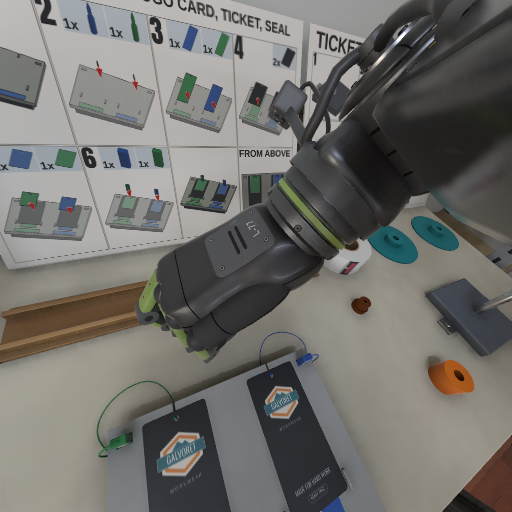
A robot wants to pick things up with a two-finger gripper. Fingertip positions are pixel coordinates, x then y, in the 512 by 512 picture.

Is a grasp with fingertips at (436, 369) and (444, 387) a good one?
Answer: No

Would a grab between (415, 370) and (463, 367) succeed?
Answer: Yes

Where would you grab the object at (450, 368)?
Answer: [[431, 355], [461, 405]]

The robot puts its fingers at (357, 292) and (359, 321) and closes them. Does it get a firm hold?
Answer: Yes

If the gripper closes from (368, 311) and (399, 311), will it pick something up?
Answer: No

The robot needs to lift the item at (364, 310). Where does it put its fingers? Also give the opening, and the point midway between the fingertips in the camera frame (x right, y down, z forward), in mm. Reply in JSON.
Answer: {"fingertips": [[348, 295], [370, 318]], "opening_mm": 45, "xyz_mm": [162, 80, 336]}

